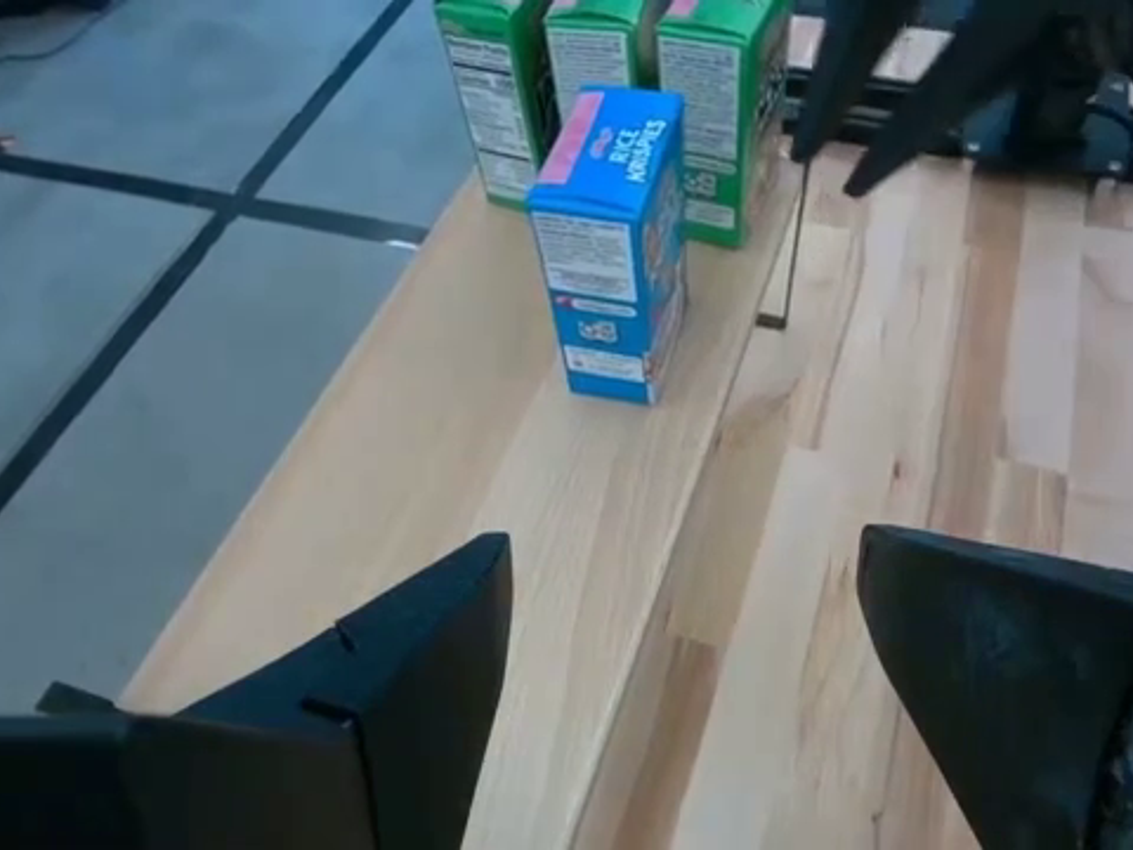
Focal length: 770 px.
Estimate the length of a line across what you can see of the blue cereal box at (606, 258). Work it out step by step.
True span ≈ 13.3 cm
Edge pixels: (602, 88), (611, 397)
Span in the image = √((611 − 602)² + (397 − 88)²) = 309 px
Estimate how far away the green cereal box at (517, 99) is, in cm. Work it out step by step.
True span ≈ 4.6 cm
Edge pixels: (463, 105), (550, 96)
Span in the image = √((550 − 463)² + (105 − 96)²) = 87 px
Depth = focal length × true span / span in the image = 770 × 4.6 / 87 = 40.7 cm
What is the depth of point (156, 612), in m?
1.401
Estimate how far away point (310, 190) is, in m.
2.033
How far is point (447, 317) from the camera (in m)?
0.408
